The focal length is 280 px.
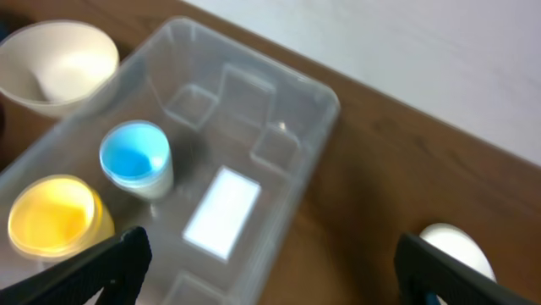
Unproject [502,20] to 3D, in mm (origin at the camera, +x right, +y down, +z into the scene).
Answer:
(342, -190, 397)

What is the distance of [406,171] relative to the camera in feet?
1.687

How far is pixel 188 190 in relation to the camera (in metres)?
0.429

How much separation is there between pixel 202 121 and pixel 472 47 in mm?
465

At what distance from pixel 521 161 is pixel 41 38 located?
929 millimetres

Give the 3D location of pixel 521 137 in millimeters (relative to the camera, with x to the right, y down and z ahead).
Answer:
(501, -27, 538)

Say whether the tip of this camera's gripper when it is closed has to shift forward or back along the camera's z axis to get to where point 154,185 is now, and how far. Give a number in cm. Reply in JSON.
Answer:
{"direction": "forward", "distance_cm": 25.7}

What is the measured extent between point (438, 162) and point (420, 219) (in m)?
0.136

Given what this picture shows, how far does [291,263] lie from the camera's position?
405mm

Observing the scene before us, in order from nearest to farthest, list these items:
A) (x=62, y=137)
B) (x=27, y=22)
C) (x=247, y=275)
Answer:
(x=62, y=137)
(x=247, y=275)
(x=27, y=22)

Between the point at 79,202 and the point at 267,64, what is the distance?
297 millimetres

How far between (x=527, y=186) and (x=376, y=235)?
1.194 feet

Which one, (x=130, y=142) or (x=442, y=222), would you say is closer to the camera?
(x=130, y=142)

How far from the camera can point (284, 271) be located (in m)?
0.399

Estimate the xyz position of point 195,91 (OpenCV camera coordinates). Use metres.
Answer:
(-0.136, -0.111, 0.514)

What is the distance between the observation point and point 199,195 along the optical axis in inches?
16.84

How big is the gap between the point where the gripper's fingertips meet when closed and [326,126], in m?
0.303

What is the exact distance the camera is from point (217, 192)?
433 mm

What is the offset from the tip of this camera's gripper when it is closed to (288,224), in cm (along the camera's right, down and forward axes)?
(3.3, 7.9, 33.7)

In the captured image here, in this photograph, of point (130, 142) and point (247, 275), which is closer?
point (130, 142)

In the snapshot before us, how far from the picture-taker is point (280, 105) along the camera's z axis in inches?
17.64

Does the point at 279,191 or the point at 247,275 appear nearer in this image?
the point at 247,275

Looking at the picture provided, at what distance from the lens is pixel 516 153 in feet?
1.876

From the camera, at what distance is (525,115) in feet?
1.632

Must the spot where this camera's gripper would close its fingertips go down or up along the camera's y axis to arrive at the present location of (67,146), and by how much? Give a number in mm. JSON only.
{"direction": "up", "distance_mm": 41}

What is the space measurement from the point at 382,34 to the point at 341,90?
134 mm

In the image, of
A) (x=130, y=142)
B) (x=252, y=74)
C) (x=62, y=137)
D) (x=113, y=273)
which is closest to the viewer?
(x=113, y=273)
